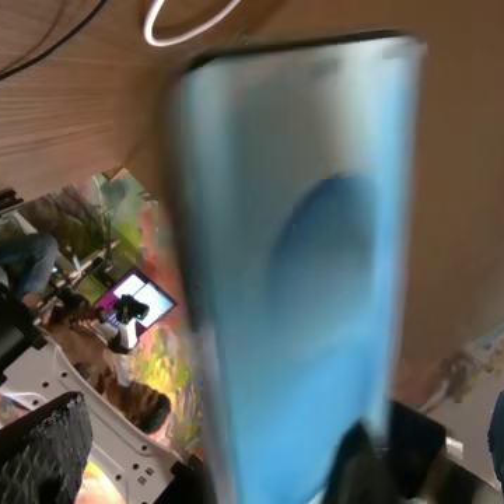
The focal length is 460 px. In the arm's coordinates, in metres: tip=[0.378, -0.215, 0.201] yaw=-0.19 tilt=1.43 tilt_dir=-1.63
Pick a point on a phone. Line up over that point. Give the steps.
Phone: pixel (293, 252)
Going straight down, the gripper lands at: (210, 339)
Gap right in the picture ≈ 0.021 m
Gap up in the picture ≈ -0.015 m (as if seen from straight overhead; perspective puts the point's pixel above the landing spot)
Picture right, in the arm's axes = (cos(yaw), sin(yaw)) = (cos(-0.19), sin(-0.19)) = (0.982, -0.189)
Picture up, in the arm's axes = (-sin(yaw), cos(yaw)) = (0.189, 0.982)
Move = gap right × picture right + gap up × picture up = 0.021 × (0.982, -0.189) + (-0.015) × (0.189, 0.982) = (0.018, -0.019) m
New position = tip + move = (0.378, -0.215) + (0.018, -0.019) = (0.396, -0.234) m
Distance to move = √(0.018² + (-0.019)²) = 0.026 m
Lined up to begin with (within 0.02 m)? 0.026 ≥ 0.02, so no
